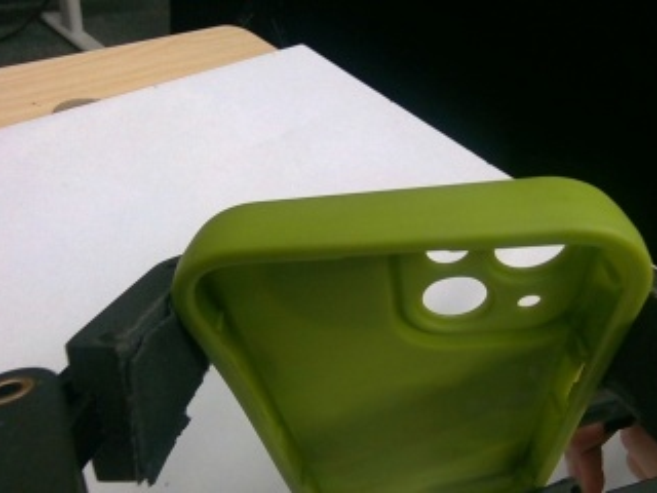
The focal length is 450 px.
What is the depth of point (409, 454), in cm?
12.8
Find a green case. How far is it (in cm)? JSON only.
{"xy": [405, 395], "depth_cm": 10.1}
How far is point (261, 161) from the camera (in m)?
0.34
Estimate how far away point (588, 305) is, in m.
0.08
